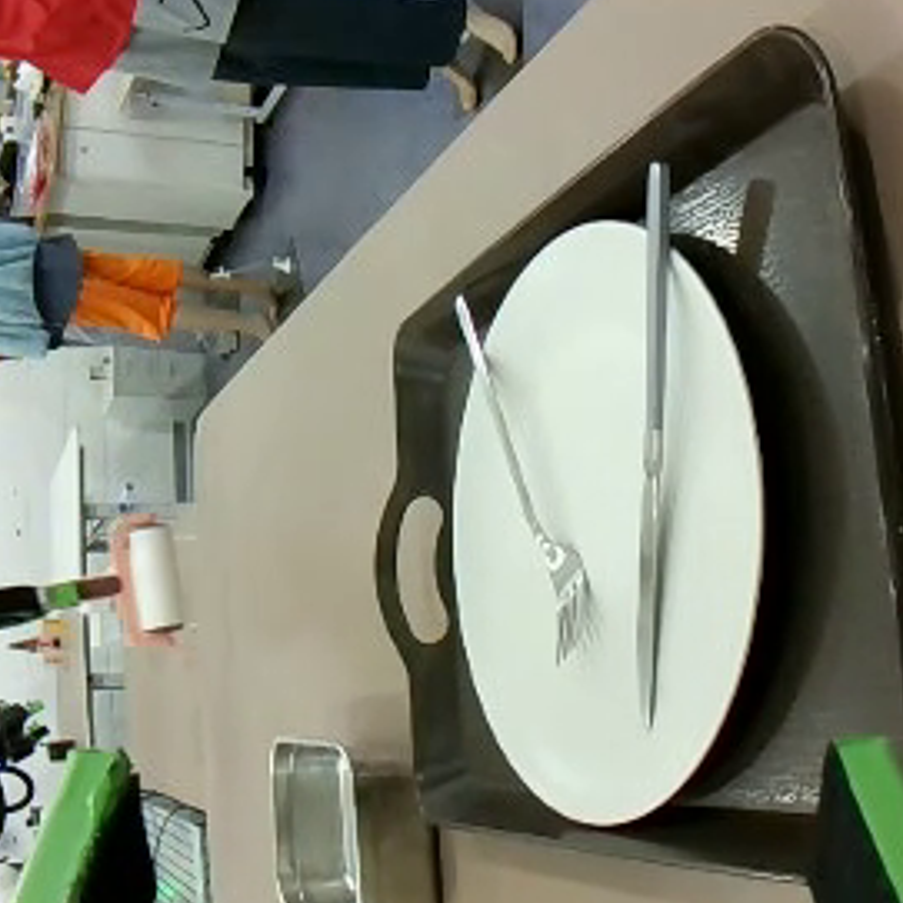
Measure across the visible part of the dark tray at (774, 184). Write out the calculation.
Physical size ≈ 29.2 cm
Opposite edges: (614, 147), (668, 861)
Size in the image = √((668 - 614)² + (861 - 147)²) = 716 px
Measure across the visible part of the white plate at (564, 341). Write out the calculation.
Physical size ≈ 25.4 cm
Opposite edges: (608, 224), (608, 824)
Size in the image = 824 - 224 = 600 px
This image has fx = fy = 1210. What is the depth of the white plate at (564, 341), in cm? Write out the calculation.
Distance from the camera = focal length × physical size / size in the image = 1210 × 25.4 / 600 = 51.2 cm
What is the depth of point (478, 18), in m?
2.499
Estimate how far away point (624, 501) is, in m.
0.507
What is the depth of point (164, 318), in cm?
352.9
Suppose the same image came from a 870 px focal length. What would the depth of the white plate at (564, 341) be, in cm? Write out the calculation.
Distance from the camera = focal length × physical size / size in the image = 870 × 25.4 / 600 = 36.8 cm
